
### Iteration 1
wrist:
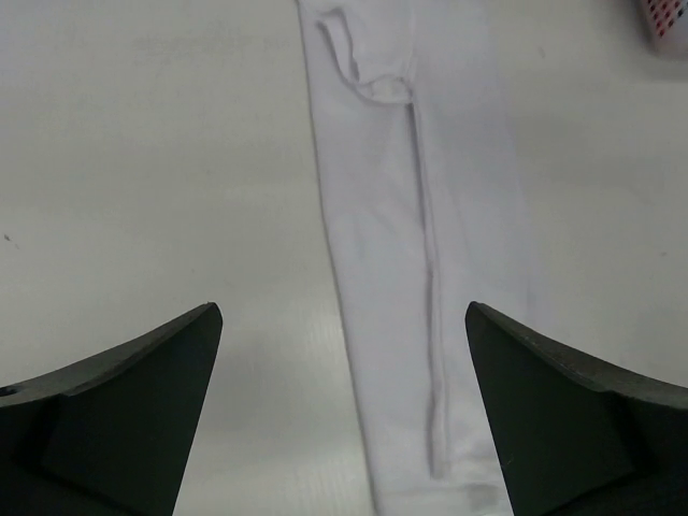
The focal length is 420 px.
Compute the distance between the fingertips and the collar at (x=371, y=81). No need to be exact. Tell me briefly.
approx 30 cm

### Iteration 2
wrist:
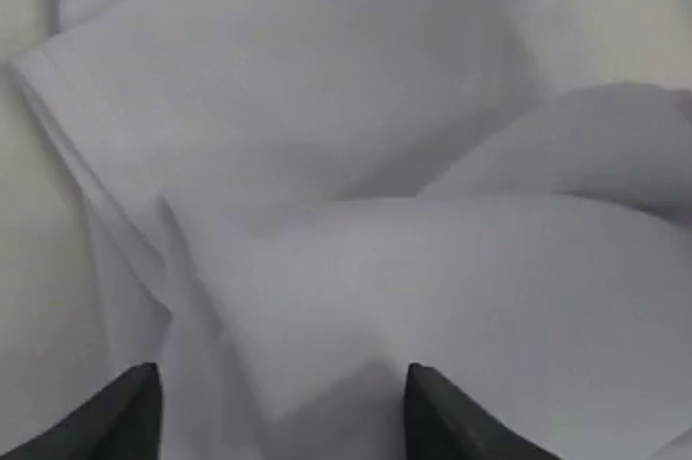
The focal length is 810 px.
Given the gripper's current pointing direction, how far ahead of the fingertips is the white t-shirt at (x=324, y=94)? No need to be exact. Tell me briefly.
I'd say 11 cm.
